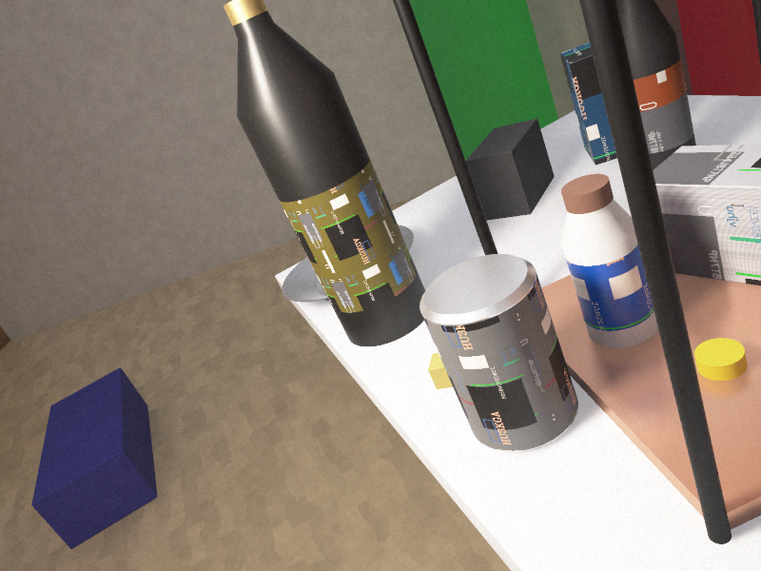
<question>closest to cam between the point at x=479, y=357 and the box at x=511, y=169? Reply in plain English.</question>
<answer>In the depth comparison of the point at x=479, y=357 and the box at x=511, y=169, the closer one is the point at x=479, y=357.</answer>
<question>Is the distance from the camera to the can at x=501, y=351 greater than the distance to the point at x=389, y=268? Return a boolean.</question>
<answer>False</answer>
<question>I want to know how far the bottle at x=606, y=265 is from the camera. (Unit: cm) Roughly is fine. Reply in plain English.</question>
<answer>The estimated depth of the bottle at x=606, y=265 from the camera is 40 cm.</answer>
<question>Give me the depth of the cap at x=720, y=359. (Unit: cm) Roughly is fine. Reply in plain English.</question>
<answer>The cap at x=720, y=359 appears at a camera distance of 37 cm.</answer>
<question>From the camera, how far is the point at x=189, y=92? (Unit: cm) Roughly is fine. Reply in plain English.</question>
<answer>The point at x=189, y=92 has a depth from the camera of 326 cm.</answer>
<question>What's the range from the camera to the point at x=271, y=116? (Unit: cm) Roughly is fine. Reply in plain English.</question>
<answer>The camera is separated from the point at x=271, y=116 by 49 cm.</answer>
